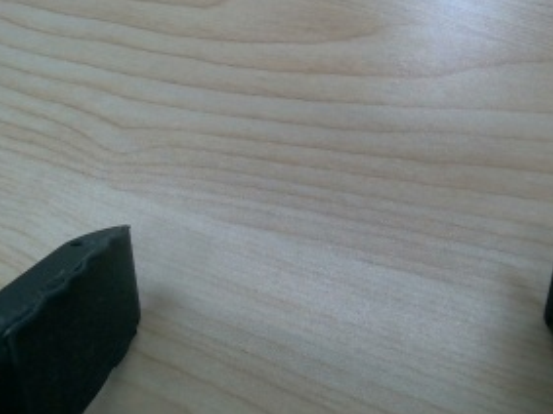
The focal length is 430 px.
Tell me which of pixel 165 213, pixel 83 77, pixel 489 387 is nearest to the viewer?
pixel 489 387

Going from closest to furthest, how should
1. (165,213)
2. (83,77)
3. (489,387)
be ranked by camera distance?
(489,387), (165,213), (83,77)

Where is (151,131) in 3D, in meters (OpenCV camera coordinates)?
(-0.035, -0.021, 0.122)

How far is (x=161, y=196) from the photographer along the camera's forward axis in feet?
0.369

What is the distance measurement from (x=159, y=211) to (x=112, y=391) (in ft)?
0.140

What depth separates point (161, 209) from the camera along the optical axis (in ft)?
0.362

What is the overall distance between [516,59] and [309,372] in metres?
0.113

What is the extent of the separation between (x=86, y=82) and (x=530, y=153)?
13.0 centimetres

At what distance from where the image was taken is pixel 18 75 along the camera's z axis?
0.136 metres

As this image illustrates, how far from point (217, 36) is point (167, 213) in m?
0.065

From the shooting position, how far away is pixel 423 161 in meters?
0.112

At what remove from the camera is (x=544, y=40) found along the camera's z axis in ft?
0.431

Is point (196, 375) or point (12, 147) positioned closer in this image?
point (196, 375)

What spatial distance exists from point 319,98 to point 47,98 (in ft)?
0.264

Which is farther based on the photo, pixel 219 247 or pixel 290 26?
pixel 290 26

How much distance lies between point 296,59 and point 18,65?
8.6 cm

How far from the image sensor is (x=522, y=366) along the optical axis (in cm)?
8.7

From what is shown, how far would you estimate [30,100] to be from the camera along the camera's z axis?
13.1 cm

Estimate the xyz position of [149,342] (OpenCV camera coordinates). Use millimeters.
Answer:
(-28, 30, 95)

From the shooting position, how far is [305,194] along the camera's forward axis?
110 millimetres

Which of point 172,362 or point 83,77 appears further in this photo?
point 83,77

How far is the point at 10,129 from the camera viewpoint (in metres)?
0.126

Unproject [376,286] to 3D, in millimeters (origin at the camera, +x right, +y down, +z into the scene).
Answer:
(23, 18, 97)
